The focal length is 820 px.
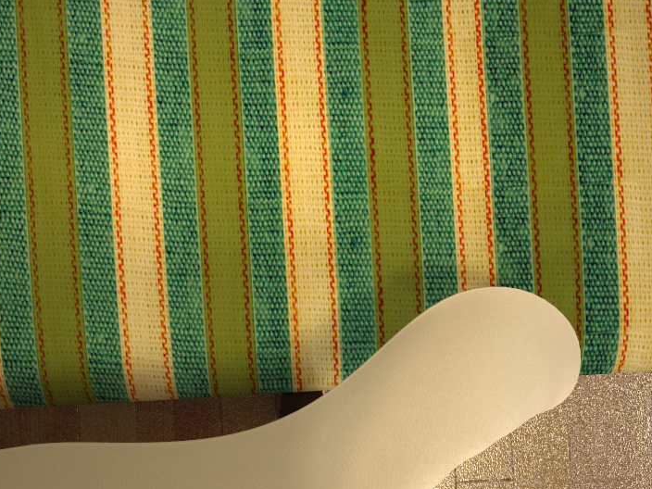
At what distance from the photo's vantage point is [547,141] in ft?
3.09

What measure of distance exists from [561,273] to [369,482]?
1.54 ft

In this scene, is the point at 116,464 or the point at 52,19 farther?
the point at 52,19

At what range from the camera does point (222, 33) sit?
3.06 feet

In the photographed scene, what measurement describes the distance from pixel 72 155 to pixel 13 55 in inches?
5.2

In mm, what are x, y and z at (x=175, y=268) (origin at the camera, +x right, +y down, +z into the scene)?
(-170, 27, 920)

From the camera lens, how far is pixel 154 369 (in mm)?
926

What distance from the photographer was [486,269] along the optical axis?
0.93 m

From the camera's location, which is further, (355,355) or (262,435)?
(355,355)

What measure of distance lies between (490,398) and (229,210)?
1.30 feet

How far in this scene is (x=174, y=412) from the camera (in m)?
1.25

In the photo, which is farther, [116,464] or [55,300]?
[55,300]

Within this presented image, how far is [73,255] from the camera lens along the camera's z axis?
3.00 ft

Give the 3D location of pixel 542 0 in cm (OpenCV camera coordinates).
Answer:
(24, -28, 95)

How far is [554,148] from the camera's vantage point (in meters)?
0.94

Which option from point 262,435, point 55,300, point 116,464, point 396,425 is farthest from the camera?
point 55,300

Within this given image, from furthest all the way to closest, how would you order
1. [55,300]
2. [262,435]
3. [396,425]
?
[55,300]
[262,435]
[396,425]

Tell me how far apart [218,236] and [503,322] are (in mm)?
348

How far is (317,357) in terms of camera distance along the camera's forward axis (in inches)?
36.7

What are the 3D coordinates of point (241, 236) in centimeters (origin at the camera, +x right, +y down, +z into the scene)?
(-10, -1, 92)

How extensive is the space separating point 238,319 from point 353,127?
252 mm

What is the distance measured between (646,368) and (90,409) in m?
0.80

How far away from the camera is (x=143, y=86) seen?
3.04 ft
